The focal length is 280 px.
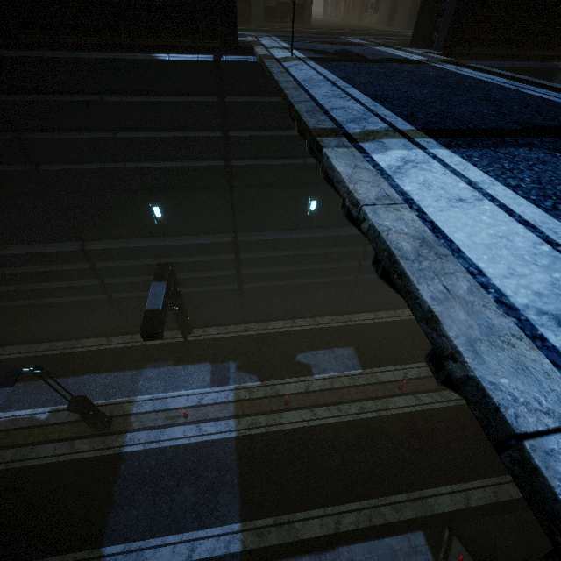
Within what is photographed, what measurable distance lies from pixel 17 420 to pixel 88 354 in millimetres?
3506

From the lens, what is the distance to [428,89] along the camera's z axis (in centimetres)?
430

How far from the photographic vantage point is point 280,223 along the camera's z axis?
11.8m

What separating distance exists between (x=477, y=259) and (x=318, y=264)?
1230cm

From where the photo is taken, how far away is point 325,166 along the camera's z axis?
88.9 inches

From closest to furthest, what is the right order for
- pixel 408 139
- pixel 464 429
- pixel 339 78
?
pixel 408 139, pixel 339 78, pixel 464 429

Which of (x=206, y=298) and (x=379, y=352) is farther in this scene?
(x=379, y=352)

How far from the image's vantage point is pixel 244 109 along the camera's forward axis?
848 cm

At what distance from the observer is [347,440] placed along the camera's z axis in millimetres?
11789

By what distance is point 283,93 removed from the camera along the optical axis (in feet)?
12.6

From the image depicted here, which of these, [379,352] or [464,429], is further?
[379,352]

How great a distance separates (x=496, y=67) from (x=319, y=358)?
13.0 m

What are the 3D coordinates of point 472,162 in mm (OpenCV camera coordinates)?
(1533, -939, 2234)

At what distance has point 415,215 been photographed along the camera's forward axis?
5.19 ft

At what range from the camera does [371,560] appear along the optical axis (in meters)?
9.23

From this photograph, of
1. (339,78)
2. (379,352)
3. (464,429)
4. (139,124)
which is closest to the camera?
(339,78)

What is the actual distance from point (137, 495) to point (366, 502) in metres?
8.42

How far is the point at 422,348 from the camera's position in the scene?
1514 cm

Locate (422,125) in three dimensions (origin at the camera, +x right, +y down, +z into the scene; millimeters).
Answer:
(1473, -1609, 2918)

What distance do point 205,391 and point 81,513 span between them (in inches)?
222

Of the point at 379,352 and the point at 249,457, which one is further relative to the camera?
the point at 379,352

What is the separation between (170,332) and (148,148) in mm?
9727

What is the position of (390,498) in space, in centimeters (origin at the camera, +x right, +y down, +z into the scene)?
(409, 810, 1043)
